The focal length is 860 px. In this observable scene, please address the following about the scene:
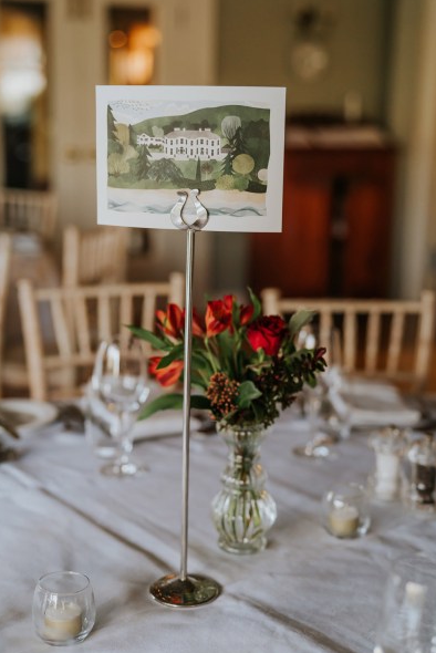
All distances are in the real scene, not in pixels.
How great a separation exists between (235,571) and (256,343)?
0.29 metres

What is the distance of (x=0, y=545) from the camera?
1.14 metres

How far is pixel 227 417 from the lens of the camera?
1100 mm

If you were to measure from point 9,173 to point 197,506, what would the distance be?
13.0ft

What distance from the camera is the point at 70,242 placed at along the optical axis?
2.90 metres

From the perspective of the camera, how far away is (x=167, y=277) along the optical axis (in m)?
5.45

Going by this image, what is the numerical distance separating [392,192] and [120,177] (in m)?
4.88

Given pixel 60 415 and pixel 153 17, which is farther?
pixel 153 17

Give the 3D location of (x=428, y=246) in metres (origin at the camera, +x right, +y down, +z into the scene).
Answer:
(1.41, -0.54, 5.76)

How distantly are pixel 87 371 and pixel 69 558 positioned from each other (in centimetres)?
200

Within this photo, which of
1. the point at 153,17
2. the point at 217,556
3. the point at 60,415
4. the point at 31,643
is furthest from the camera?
the point at 153,17

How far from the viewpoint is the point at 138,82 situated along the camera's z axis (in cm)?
515

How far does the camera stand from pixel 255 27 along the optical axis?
18.4ft

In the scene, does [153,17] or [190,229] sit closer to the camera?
[190,229]

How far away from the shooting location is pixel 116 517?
125 cm

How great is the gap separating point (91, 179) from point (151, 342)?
4046mm

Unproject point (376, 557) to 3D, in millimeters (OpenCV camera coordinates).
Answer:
(213, 309, 1155)

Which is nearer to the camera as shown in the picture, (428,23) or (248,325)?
(248,325)

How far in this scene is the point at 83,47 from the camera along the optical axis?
16.1ft

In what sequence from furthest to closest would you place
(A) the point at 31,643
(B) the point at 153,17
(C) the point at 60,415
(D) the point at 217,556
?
(B) the point at 153,17 > (C) the point at 60,415 > (D) the point at 217,556 > (A) the point at 31,643

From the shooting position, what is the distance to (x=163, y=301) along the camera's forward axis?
4910mm

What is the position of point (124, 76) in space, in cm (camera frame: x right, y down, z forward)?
(-55, -146, 506)

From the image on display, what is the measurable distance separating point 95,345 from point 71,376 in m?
0.43
